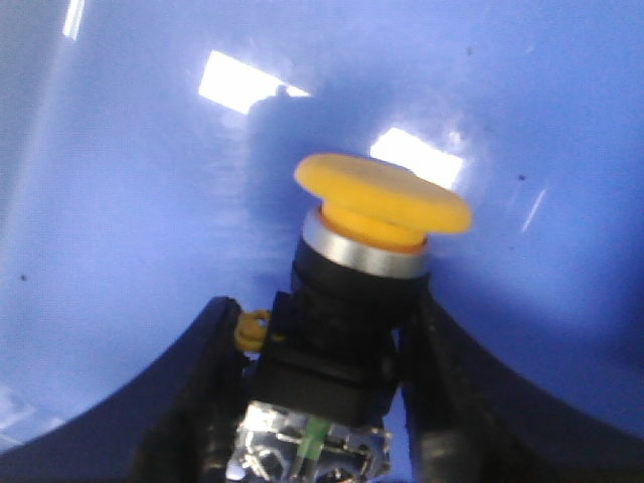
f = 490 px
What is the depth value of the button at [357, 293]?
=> 11 cm.
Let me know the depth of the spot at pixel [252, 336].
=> 11 cm.
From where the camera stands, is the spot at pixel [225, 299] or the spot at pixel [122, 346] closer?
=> The spot at pixel [225, 299].
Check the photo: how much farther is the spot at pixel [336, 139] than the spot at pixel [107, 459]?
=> 8 cm.
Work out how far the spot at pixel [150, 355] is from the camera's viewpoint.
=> 15 cm.
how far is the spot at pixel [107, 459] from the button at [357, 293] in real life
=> 6 cm.
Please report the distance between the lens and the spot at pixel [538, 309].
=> 15 cm.
